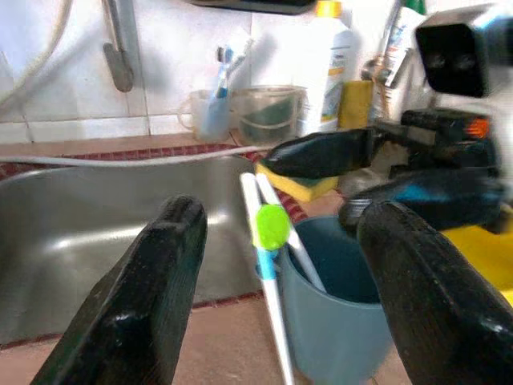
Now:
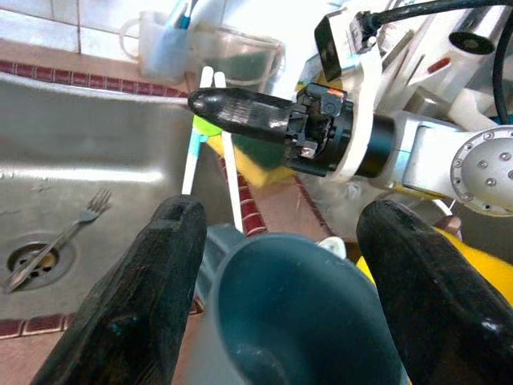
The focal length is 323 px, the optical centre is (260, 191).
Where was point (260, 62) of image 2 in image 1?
[287, 107]
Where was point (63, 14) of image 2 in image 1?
[136, 110]
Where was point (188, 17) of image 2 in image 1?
[226, 88]
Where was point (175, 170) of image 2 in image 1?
[235, 208]
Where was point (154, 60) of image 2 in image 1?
[205, 126]
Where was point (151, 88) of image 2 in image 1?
[206, 148]
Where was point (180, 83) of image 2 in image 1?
[227, 138]
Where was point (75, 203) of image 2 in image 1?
hidden
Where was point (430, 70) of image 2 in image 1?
hidden
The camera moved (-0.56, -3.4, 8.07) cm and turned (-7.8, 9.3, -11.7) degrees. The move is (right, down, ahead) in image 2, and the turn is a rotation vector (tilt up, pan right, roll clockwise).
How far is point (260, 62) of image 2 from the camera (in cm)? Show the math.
Match in image 1: (287, 107)
Lens distortion: small
Without the rotation = (287, 107) rotated by (7.8, -9.3, 11.7) degrees = (257, 61)
Shift in x = 257 − 260 = -3 px, too small to triangulate
Depth ≈ 44.4 cm
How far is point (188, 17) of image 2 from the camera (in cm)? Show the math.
Match in image 1: (226, 88)
Lens distortion: small
Without the rotation = (226, 88) rotated by (7.8, -9.3, 11.7) degrees = (197, 23)
Shift in x = 197 − 188 = 9 px, too small to triangulate
Depth ≈ 41.2 cm
